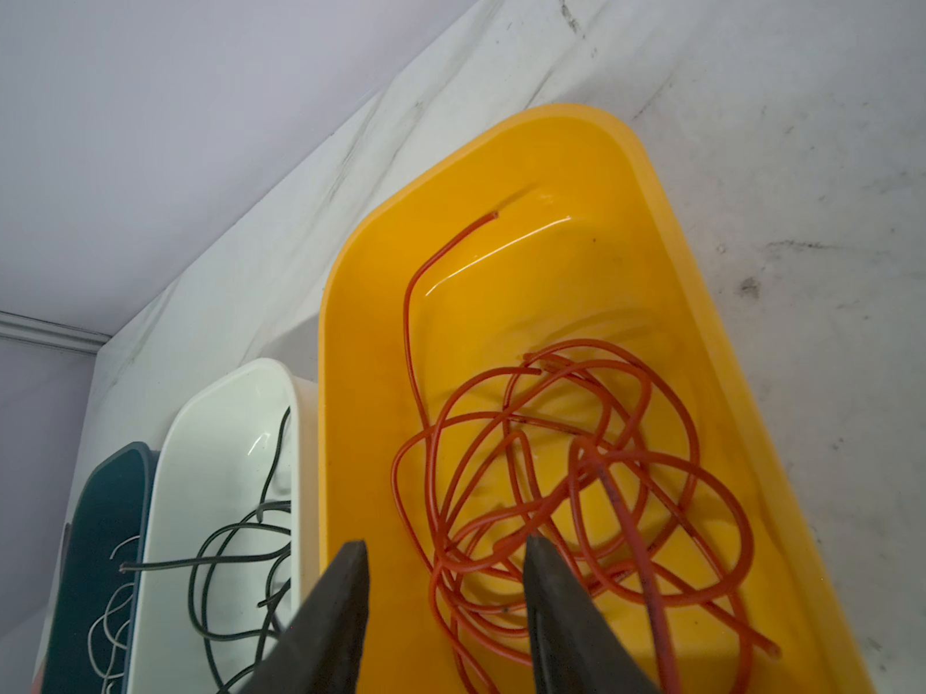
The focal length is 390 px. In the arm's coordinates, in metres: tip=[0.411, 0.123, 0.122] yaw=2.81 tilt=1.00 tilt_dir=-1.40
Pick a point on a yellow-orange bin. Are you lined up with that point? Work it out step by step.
Yellow-orange bin: at (362, 421)
Spot straight below the gripper: (575, 527)
Gap right in the image ≈ -0.090 m
Gap up in the image ≈ 0.046 m
Image right, in the arm's axes = (cos(yaw), sin(yaw)) = (cos(2.81), sin(2.81)) = (-0.946, 0.326)
Image up, in the arm's axes = (-sin(yaw), cos(yaw)) = (-0.326, -0.946)
Move = gap right × image right + gap up × image up = -0.090 × (-0.946, 0.326) + 0.046 × (-0.326, -0.946) = (0.070, -0.073) m
Goal = tip + move = (0.411, 0.123) + (0.070, -0.073) = (0.481, 0.050) m
Distance to move = √(0.070² + (-0.073)²) = 0.101 m
Lined up (within 0.02 m)? 0.101 ≥ 0.02, so no
